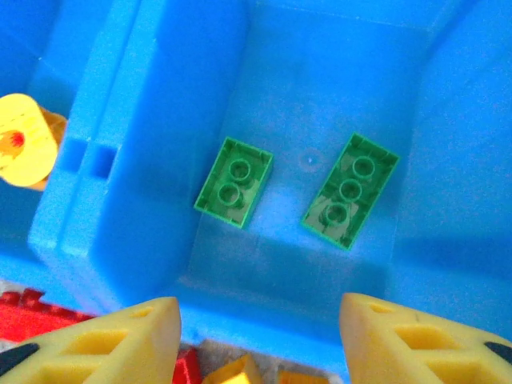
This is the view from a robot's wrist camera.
**If the small red plastic brick located at (187, 372) is pushed straight away from the green brick located at (342, 206), which way does the small red plastic brick located at (187, 372) slide in the image, left or right?
A: left B: right**
A: left

**Ranking the objects by how close they appear to the image's bottom edge, closest first, does the small red plastic brick located at (187, 372) rank above the green brick located at (342, 206)?
A: yes B: no**
A: yes

**To centre the green brick located at (342, 206), which direction would be productive to pan, left or right?
A: right B: left**
A: right

